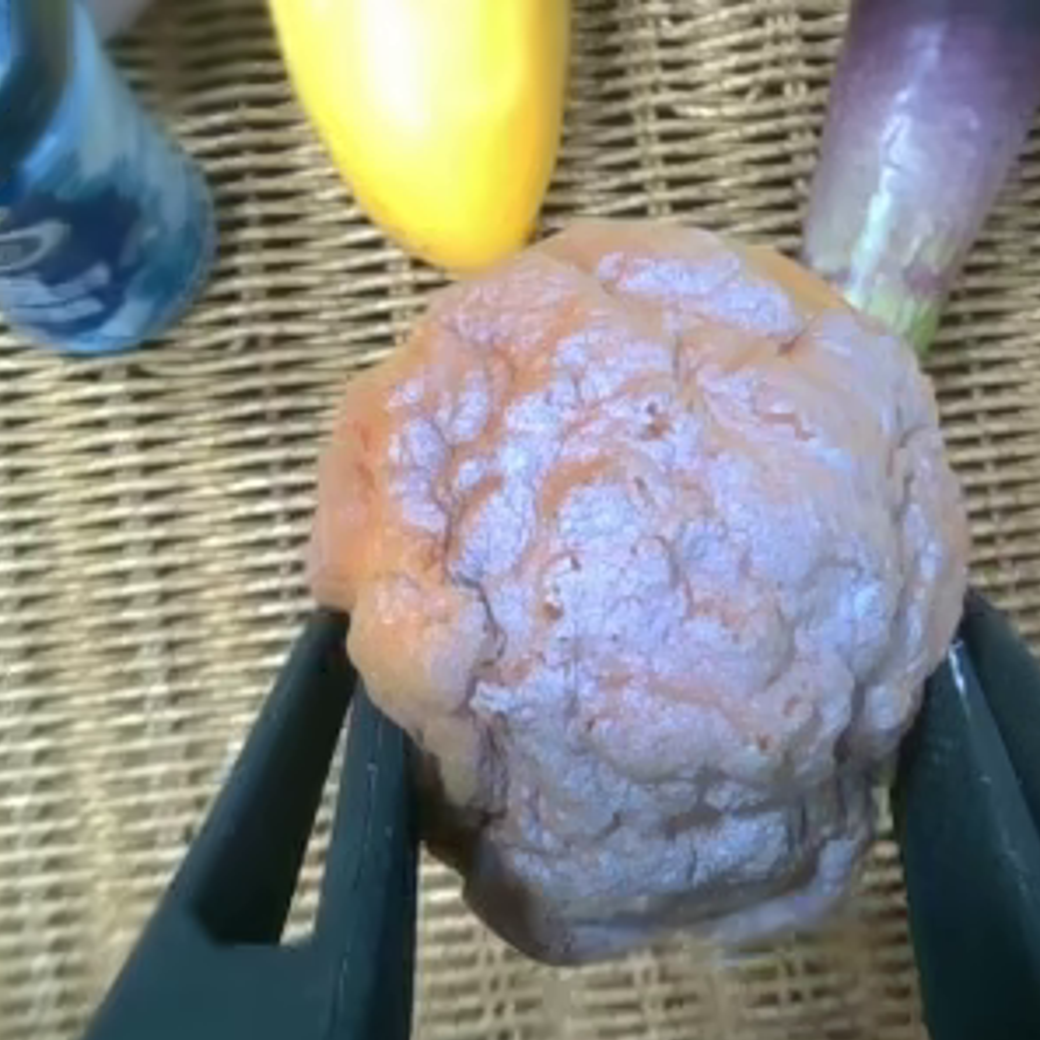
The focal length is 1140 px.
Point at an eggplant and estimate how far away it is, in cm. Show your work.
Location: (940, 127)
Edge pixels: (828, 115), (1007, 175)
Apparent span = √((1007 - 828)² + (175 - 115)²) = 189 px
Actual span ≈ 3.5 cm
Depth = focal length · actual span / apparent span = 1140 · 3.5 / 189 = 21.1 cm
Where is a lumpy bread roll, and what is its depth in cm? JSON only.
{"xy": [642, 576], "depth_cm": 8.2}
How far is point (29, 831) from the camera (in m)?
0.222
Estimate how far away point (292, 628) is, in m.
0.228
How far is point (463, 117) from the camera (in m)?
0.197
